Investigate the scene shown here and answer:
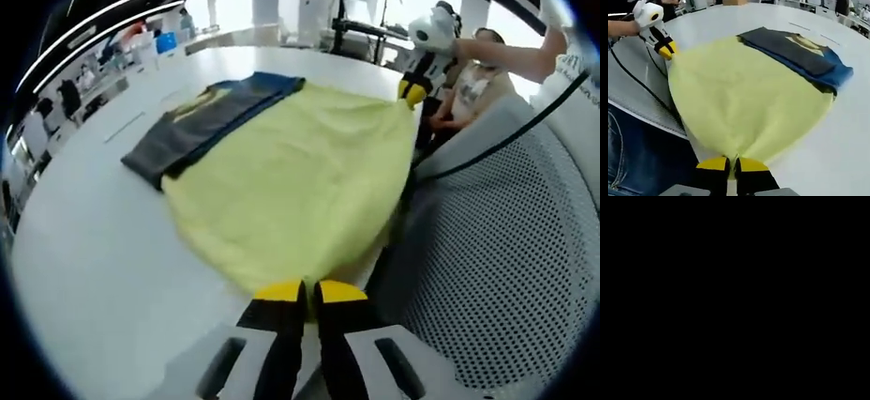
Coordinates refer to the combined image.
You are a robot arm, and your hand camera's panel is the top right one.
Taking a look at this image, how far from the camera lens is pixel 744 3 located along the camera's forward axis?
1160mm

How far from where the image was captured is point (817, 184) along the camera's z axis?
0.10 metres

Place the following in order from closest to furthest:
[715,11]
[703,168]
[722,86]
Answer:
1. [703,168]
2. [722,86]
3. [715,11]

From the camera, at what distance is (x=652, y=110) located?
157mm

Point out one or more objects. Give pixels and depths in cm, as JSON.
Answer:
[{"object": "yellow garment", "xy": [743, 99], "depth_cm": 19.4}]

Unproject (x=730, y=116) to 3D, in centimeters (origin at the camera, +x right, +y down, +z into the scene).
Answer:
(-1.1, 2.5, 16.3)

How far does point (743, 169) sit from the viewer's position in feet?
0.27

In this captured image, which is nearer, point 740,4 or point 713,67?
point 713,67

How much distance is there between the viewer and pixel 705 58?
293 mm

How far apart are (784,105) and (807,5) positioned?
9.870 feet

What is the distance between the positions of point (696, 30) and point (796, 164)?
2.164 feet

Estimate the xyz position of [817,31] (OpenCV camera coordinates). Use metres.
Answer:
(0.354, -0.290, 0.421)

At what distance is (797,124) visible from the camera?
15.2cm

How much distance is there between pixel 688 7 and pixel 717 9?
16.164ft

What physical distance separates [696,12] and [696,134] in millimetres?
1511

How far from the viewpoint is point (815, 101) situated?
0.17 meters

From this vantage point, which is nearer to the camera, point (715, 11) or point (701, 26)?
point (701, 26)

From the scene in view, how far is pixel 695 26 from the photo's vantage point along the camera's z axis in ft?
1.98
